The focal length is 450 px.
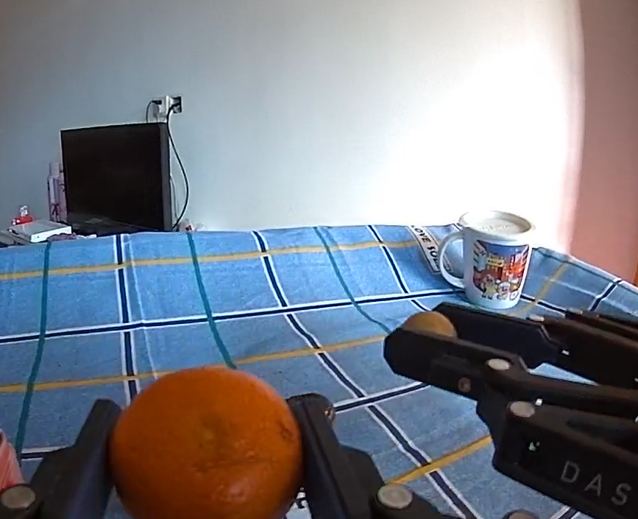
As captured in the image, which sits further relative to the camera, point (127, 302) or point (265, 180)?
point (265, 180)

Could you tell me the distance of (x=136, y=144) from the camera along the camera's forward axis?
64.24 inches

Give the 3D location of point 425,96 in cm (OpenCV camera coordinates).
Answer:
(33.1, -47.3, 124.0)

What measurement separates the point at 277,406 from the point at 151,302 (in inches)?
13.28

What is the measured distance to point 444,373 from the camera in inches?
5.72

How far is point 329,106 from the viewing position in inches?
55.11

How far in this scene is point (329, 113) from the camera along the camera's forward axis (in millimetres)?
1409

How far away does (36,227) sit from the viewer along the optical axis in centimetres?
197.5

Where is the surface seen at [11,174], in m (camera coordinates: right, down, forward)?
(-2.186, -0.676, 2.680)

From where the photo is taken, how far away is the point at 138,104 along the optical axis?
1837 millimetres

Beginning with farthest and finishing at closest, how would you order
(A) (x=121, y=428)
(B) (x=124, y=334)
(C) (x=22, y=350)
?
(B) (x=124, y=334) > (C) (x=22, y=350) > (A) (x=121, y=428)

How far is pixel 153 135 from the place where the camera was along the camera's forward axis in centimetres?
157.3

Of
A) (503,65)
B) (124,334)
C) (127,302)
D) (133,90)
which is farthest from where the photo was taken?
(133,90)

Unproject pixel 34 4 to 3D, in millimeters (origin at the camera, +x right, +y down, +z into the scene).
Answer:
(-1686, -1722, 2132)

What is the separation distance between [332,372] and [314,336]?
0.057 m

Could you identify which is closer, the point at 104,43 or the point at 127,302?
the point at 127,302

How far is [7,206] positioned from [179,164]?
2.152 metres

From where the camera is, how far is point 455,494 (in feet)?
0.736

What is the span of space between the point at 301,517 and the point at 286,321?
0.240m

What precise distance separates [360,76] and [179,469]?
4.568 ft

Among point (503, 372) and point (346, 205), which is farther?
point (346, 205)

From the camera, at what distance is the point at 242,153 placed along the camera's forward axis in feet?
5.290

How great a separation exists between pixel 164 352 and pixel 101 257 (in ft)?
0.482
